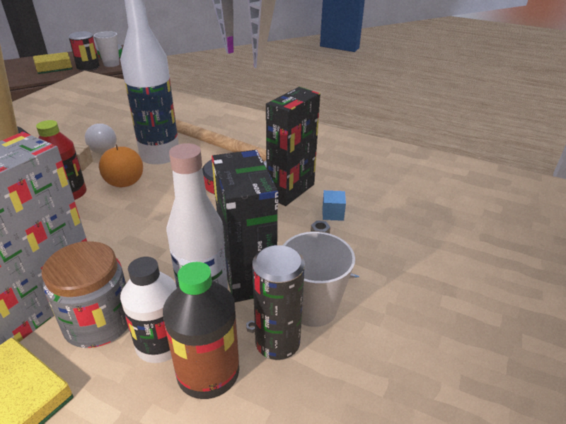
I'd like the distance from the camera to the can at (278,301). 46.7 cm.
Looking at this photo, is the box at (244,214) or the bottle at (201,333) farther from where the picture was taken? The box is the farther one.
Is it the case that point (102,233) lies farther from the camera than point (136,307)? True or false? true
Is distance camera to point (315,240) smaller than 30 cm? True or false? false
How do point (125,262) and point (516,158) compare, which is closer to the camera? The nearer one is point (125,262).
